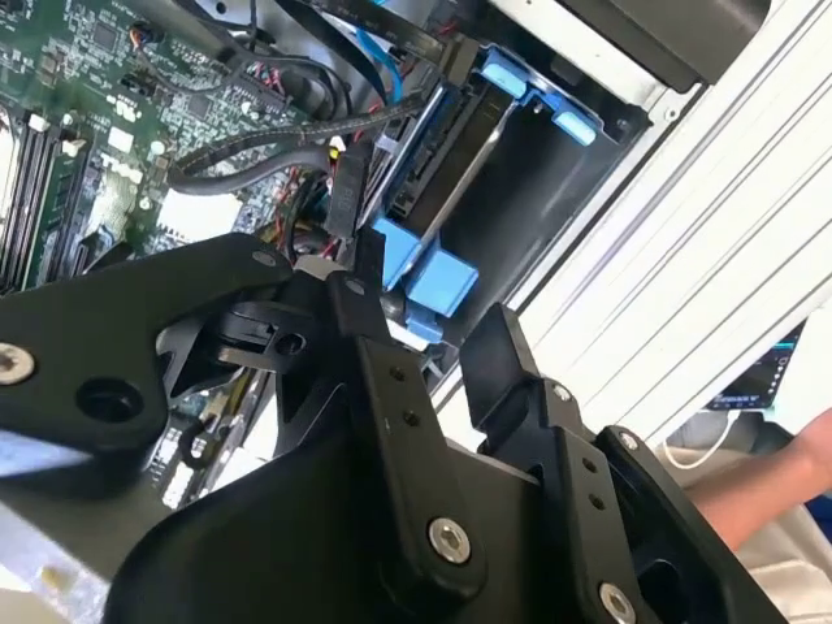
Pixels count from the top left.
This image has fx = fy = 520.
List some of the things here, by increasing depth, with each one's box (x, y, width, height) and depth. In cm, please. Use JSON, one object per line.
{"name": "black cable", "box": [292, 0, 154, 65], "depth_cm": 14.6}
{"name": "black cable", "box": [172, 94, 252, 83], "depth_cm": 17.0}
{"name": "blue plastic bracket", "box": [480, 47, 122, 100], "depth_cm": 17.4}
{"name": "black cable", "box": [274, 0, 113, 105], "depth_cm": 19.1}
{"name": "blue cable", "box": [356, 0, 47, 103], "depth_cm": 19.8}
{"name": "black cable", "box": [283, 174, 38, 91], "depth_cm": 29.2}
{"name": "black cable", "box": [294, 228, 36, 27], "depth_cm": 30.4}
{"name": "green circuit board", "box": [0, 0, 306, 291], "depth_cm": 32.6}

